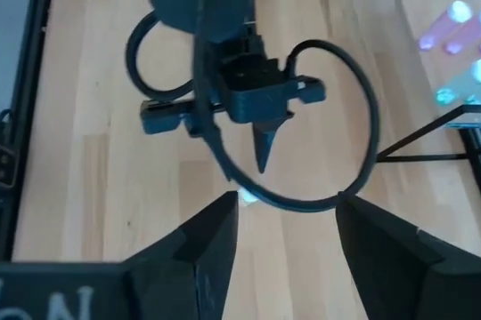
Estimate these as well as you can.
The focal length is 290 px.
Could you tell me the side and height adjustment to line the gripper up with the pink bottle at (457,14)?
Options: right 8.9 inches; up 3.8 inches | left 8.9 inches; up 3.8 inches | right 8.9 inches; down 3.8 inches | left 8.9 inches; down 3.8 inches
right 8.9 inches; up 3.8 inches
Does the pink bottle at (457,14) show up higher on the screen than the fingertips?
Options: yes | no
yes
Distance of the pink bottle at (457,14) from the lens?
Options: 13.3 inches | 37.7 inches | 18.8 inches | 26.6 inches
13.3 inches
